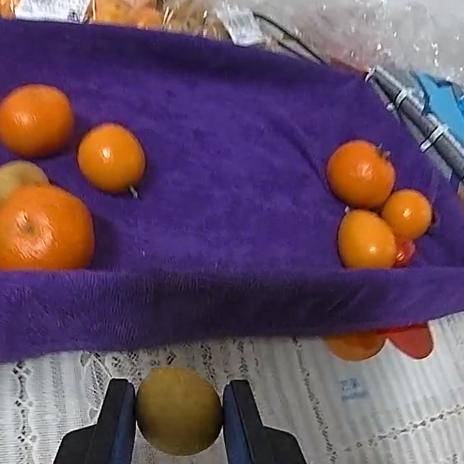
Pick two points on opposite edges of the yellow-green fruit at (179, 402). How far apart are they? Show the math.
Real size ~ 2.6 cm
Edge pixels: (179, 366), (179, 456)
Size in the image = 456 - 366 = 90 px
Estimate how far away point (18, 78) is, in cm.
25.1
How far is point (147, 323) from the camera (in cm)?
16.5
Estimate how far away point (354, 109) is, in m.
0.315
